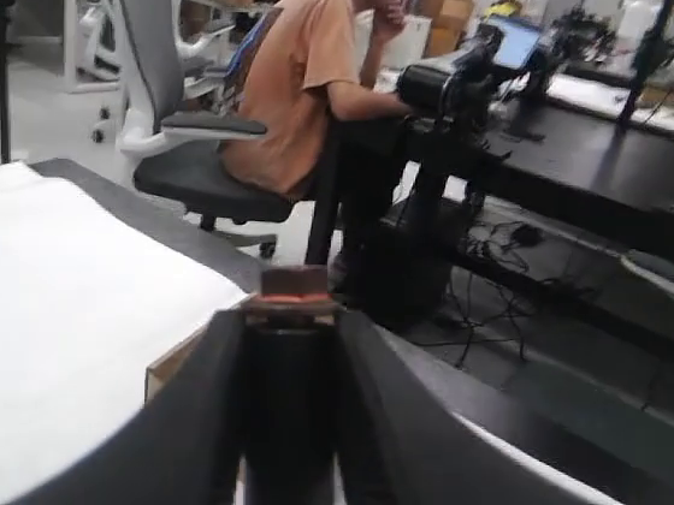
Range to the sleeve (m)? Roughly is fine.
1.4 m.
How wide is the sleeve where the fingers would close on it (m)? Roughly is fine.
0.1 m.
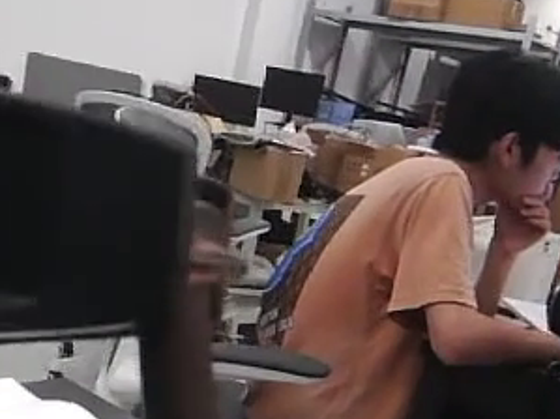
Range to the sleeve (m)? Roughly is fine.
1.5 m.
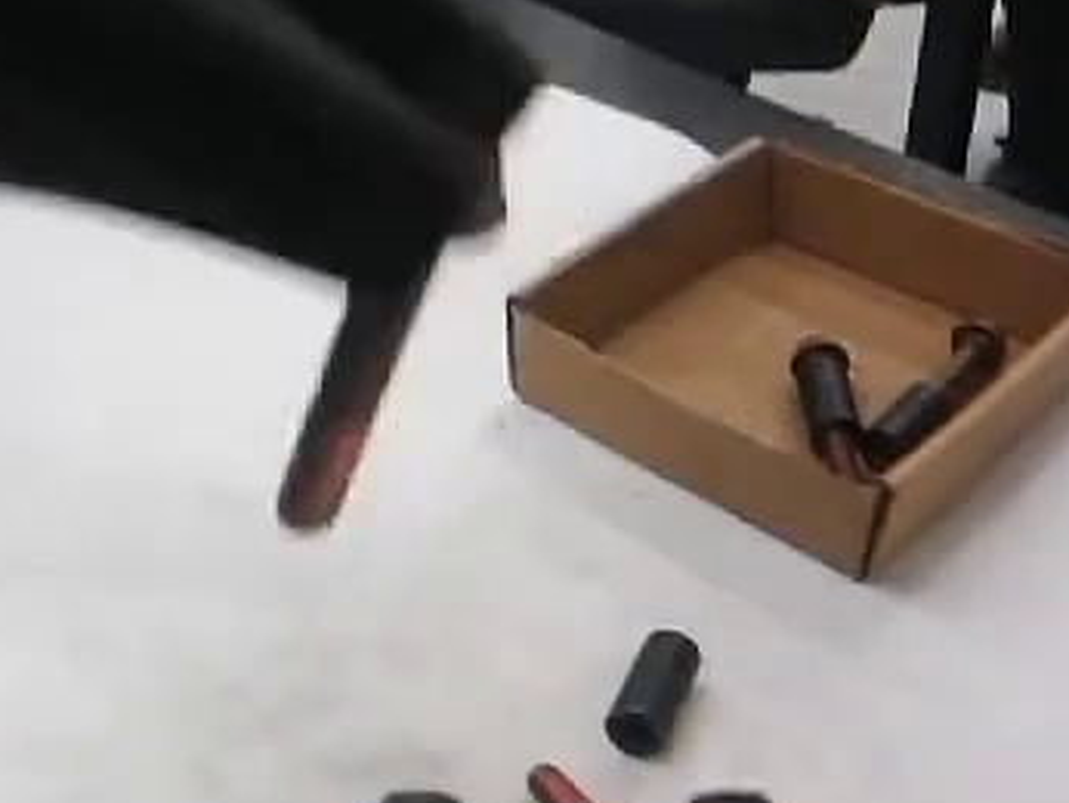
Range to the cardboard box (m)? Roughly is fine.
0.6 m.
